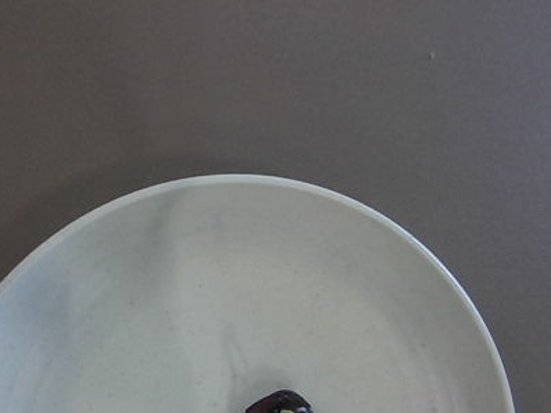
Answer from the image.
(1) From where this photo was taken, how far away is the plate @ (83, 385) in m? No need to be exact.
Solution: Somewhere near 0.22 meters.
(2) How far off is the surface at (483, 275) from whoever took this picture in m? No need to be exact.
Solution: 0.26 meters or so.
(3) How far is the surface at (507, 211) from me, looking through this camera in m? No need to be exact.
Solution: It's roughly 0.27 meters from the lens.
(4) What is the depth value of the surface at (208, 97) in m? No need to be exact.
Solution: Depth: 0.24 meters.
